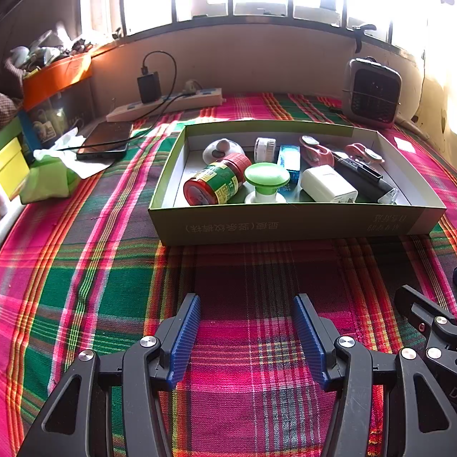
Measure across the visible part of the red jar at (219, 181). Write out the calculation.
Actual span: about 3.0 cm
Opposite edges: (208, 165), (230, 198)
Apparent span = sqrt((230 - 208)^2 + (198 - 165)^2) = 40 px
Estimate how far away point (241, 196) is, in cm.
18.3
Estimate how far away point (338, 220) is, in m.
0.14
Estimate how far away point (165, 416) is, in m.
0.08
